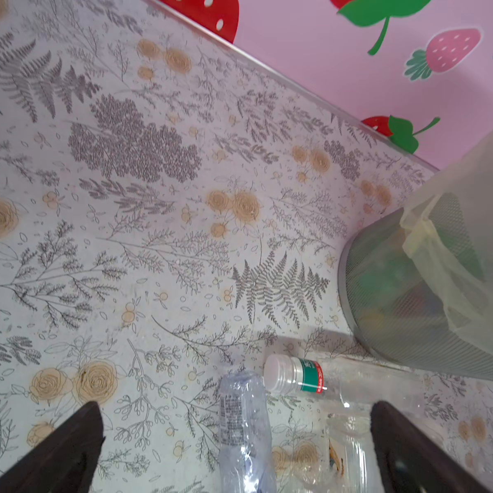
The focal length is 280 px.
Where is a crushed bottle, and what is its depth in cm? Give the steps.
Position in the image: (243, 422)
Edge pixels: (219, 436), (271, 431)
Span in the image = √((271 - 219)² + (436 - 431)²) = 52 px
True span ≈ 5.2 cm
Distance from the camera = focal length × true span / span in the image = 280 × 5.2 / 52 = 28.0 cm
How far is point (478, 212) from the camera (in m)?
0.206
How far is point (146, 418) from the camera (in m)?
0.283
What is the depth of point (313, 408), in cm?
35.6
